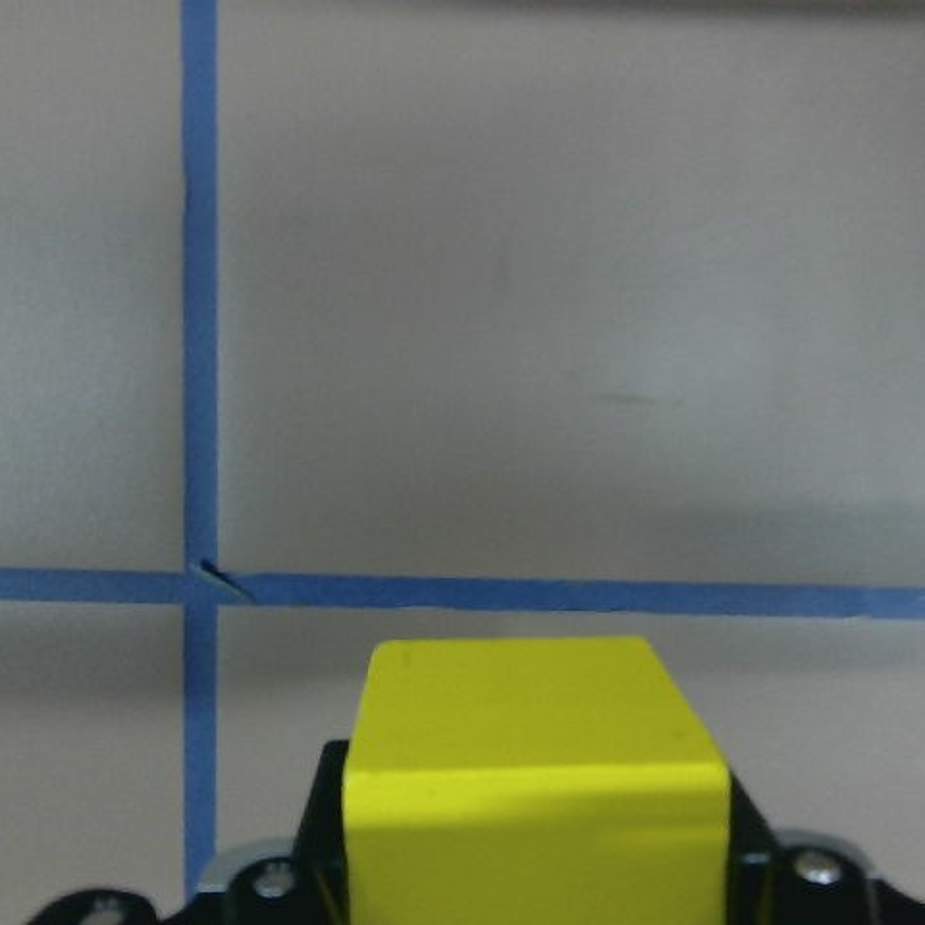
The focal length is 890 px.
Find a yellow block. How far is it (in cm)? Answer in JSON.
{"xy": [538, 781], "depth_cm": 13.5}
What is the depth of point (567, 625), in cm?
29.0
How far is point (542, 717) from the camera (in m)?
0.151
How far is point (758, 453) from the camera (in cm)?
29.4
